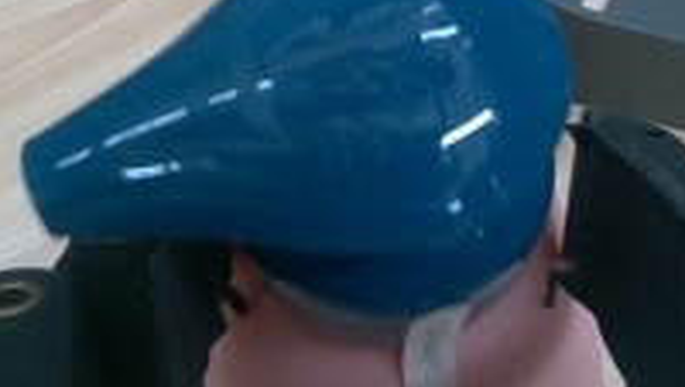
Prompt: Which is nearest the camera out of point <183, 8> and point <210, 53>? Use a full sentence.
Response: Weighing point <183, 8> against point <210, 53> for camera distance, the nearer is point <210, 53>.

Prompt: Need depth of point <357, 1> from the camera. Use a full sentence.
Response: Judging by eye, point <357, 1> is 8.2 cm from the camera.

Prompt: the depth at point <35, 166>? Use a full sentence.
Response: Judging by eye, point <35, 166> is 7.7 cm from the camera.

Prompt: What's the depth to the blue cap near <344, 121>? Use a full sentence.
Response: The camera depth at the blue cap near <344, 121> is 8.0 cm.

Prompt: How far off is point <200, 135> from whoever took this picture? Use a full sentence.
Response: Seen from the camera, point <200, 135> lies at a depth of 7.8 cm.

